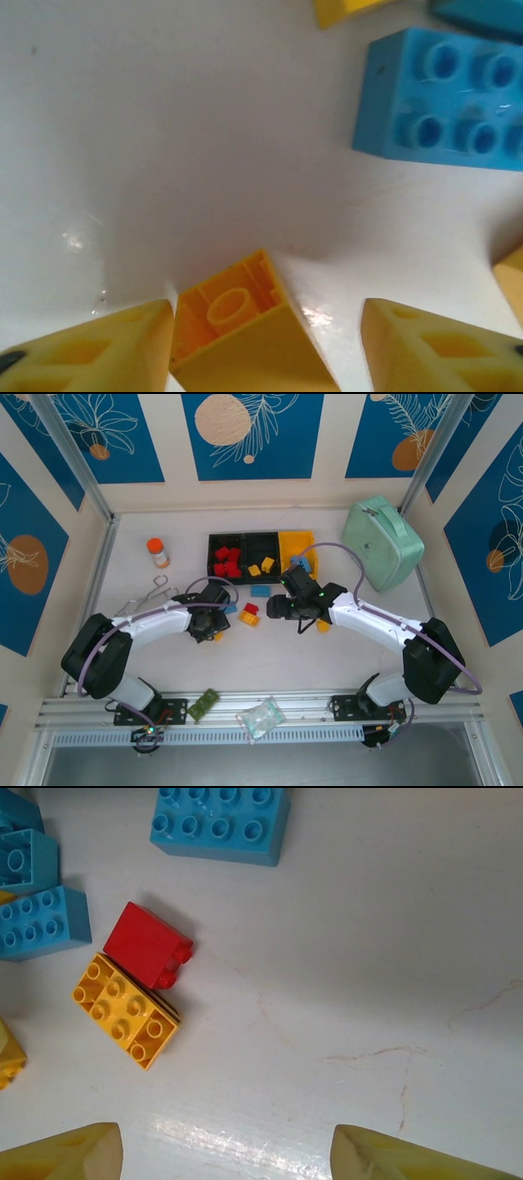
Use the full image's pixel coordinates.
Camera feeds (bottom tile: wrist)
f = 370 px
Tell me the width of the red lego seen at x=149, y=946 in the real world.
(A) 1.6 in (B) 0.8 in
(A) 1.6 in

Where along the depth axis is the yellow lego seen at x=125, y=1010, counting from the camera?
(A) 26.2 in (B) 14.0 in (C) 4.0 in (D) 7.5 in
(D) 7.5 in

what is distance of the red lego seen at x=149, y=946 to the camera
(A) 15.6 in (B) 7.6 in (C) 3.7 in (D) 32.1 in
(B) 7.6 in

